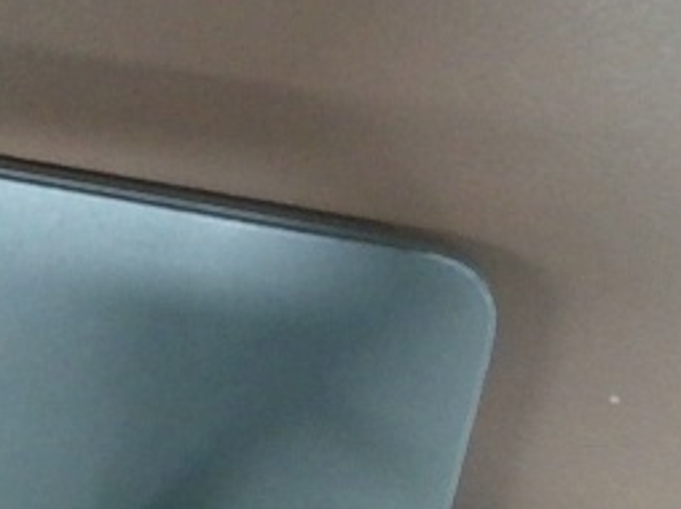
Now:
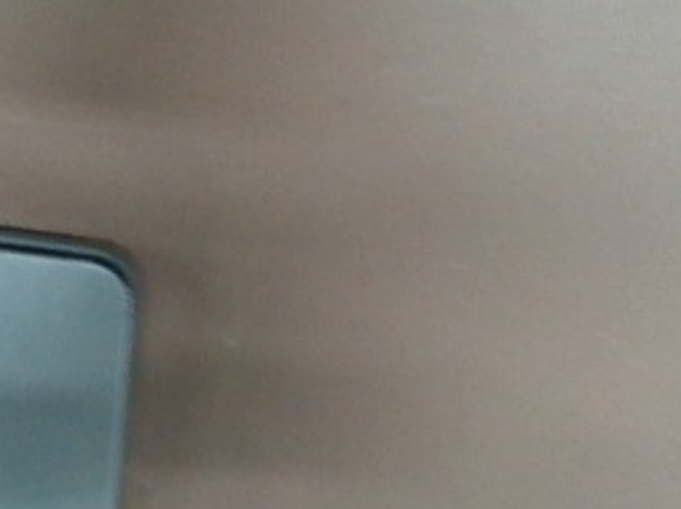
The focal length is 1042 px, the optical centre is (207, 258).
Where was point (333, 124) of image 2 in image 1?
out of view
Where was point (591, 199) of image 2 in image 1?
out of view
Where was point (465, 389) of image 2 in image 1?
out of view
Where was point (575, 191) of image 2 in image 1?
out of view
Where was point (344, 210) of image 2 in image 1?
out of view
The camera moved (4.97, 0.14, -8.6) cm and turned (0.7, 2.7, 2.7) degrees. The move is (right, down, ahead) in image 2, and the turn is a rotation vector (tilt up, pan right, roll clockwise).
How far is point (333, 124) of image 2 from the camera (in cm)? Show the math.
Match in image 1: out of view, so can't triangulate
Estimated depth ≈ 22.2 cm
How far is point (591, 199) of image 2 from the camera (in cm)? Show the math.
Match in image 1: out of view, so can't triangulate
Estimated depth ≈ 22.3 cm
